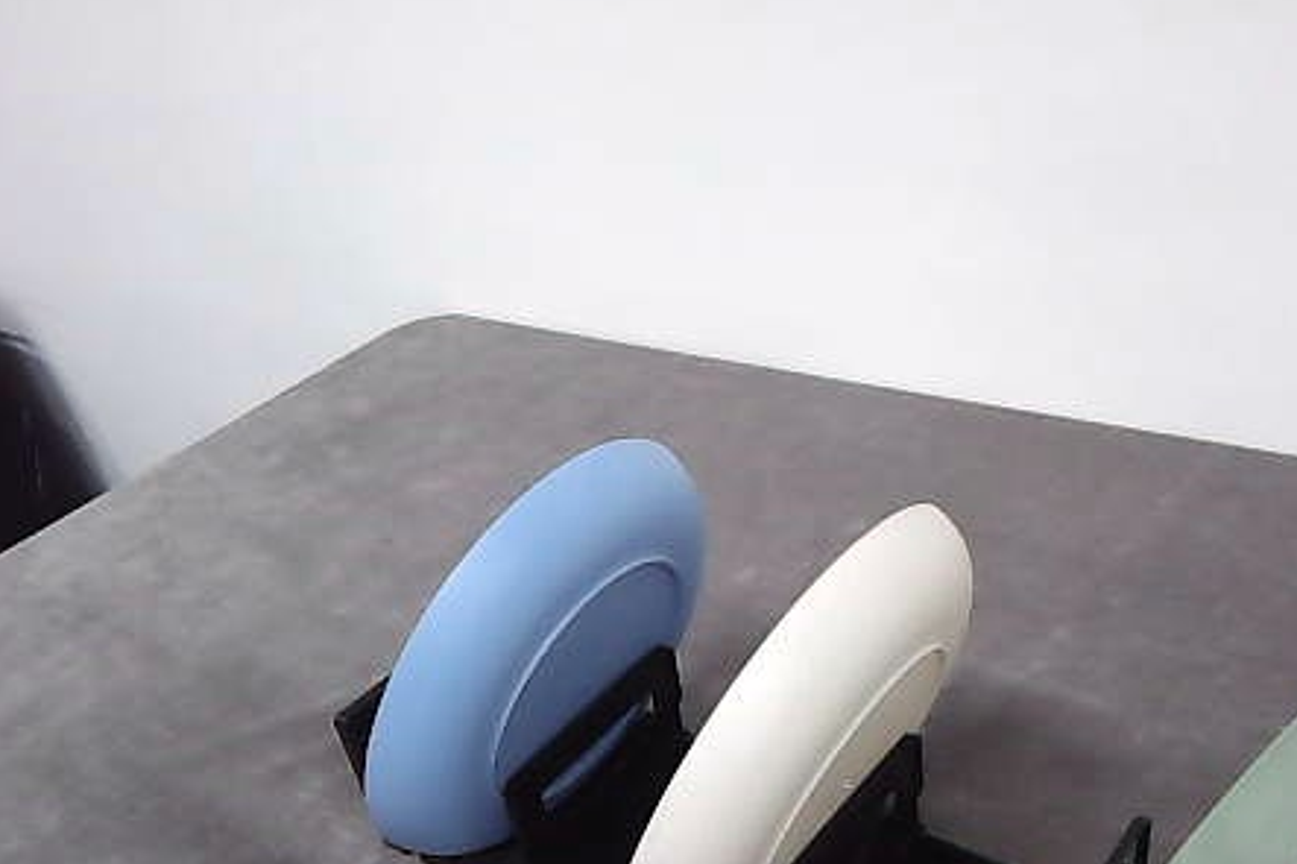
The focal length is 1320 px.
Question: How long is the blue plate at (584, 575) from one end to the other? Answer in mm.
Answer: 185 millimetres.

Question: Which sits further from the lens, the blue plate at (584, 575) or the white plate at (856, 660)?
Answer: The blue plate.

